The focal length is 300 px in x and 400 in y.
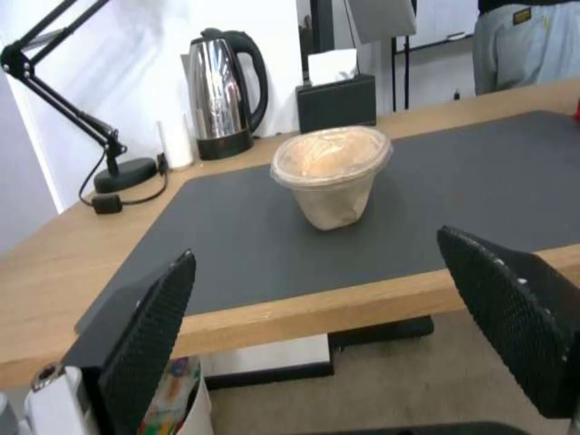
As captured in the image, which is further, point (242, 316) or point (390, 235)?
point (390, 235)

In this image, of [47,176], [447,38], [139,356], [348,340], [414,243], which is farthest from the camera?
[447,38]

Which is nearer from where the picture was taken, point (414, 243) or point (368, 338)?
point (414, 243)

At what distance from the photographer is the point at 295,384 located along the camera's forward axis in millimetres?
1230

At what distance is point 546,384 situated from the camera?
0.072 metres

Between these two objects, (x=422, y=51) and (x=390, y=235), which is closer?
(x=390, y=235)

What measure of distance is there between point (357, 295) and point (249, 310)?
0.098m

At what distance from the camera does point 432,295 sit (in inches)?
9.90

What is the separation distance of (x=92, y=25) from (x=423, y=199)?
905 millimetres

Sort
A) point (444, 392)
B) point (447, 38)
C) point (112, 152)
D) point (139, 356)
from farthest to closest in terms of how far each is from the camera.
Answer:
1. point (447, 38)
2. point (444, 392)
3. point (112, 152)
4. point (139, 356)

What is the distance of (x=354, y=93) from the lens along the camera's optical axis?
73.5cm

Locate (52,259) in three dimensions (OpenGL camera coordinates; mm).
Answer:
(-356, -44, -441)

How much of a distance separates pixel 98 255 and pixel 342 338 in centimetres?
107.2

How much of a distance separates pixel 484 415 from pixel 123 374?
4.226 ft

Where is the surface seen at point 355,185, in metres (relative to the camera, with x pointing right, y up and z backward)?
(0.069, 0.027, -0.309)

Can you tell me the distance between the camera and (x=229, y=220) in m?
0.441

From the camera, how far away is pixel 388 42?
2.624 meters

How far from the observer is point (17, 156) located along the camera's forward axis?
2.822 feet

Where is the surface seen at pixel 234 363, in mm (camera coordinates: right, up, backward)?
(-234, -455, -1255)

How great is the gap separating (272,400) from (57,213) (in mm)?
921

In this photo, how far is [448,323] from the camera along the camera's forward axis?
1363 mm

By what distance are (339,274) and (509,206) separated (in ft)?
0.689

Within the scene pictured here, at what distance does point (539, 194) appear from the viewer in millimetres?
340
